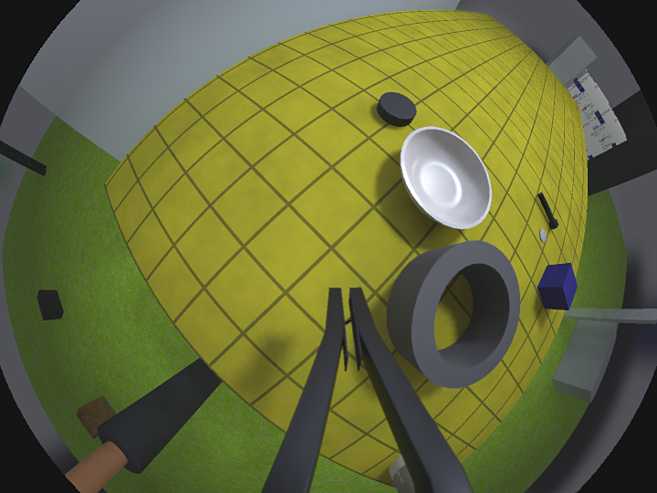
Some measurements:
**Compared with the coin at pixel (542, 235), is the cube at pixel (557, 287) farther from the camera? (yes/no)**
No.

**How far is the bolt at pixel (547, 212) from where the picture was taken?**
7.3 inches.

**Check which of the spot at (348, 69) and the spot at (144, 154) is farther from the camera.**
The spot at (348, 69).

